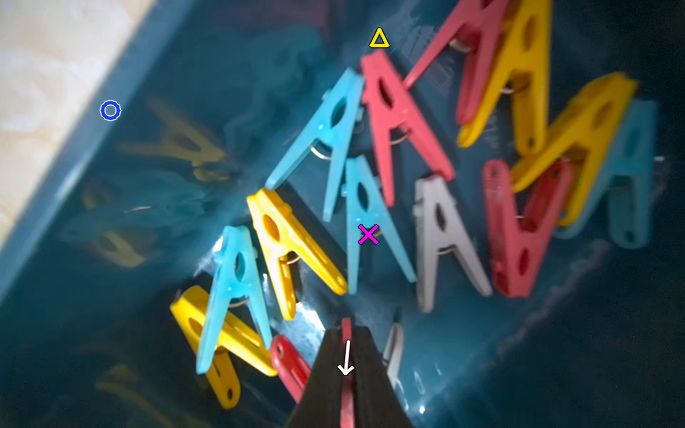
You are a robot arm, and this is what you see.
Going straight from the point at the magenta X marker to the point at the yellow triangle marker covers 8 centimetres.
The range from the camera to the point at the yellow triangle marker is 10 centimetres.
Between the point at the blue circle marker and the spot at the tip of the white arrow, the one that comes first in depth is the point at the blue circle marker.
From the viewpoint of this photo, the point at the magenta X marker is 11 centimetres away.
